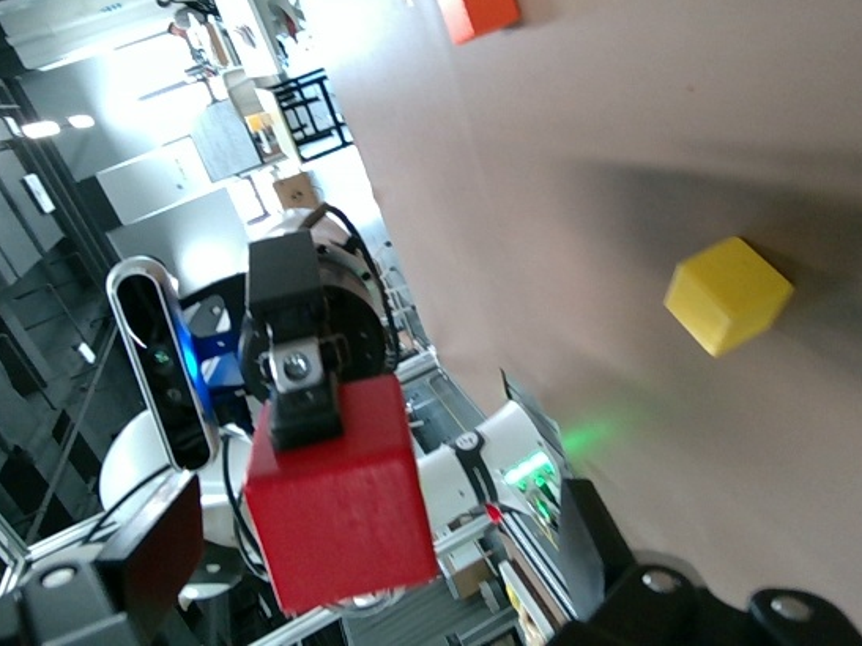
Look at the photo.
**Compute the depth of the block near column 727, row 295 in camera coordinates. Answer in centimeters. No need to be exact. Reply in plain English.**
The camera sees the block near column 727, row 295 at a depth of 37 centimeters.

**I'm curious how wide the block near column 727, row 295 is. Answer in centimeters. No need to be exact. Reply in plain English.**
To grasp the block near column 727, row 295, the gripper must open about 7 centimeters.

